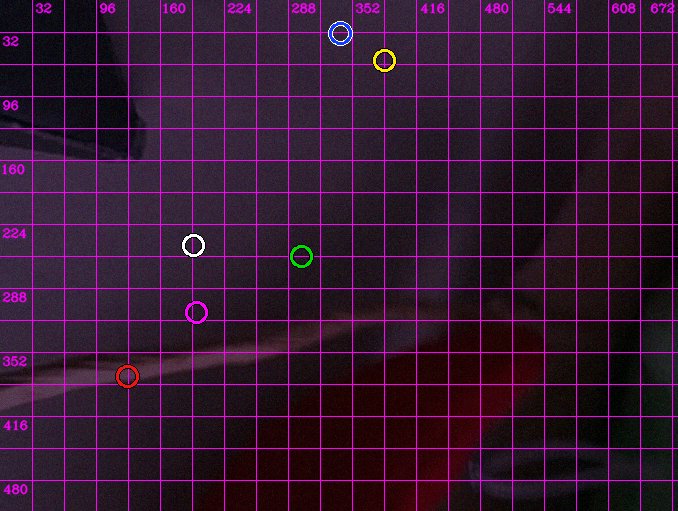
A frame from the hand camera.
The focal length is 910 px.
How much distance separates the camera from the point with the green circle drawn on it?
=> 5.2 inches
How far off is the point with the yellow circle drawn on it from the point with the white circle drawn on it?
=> 1.5 inches
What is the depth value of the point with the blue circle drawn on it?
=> 4.9 inches
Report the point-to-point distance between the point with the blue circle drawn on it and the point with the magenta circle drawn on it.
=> 1.7 inches
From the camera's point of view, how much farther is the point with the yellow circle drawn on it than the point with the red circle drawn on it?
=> 1.0 inches
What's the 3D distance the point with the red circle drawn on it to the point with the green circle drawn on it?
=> 1.4 inches
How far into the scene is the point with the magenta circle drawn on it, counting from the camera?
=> 4.9 inches
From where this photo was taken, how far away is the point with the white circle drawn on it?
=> 4.8 inches
